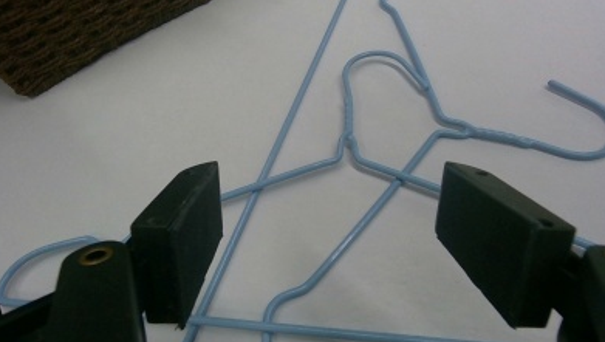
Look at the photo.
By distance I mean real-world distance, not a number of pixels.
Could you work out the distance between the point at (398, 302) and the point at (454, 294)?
28 mm
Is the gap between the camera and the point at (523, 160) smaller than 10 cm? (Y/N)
N
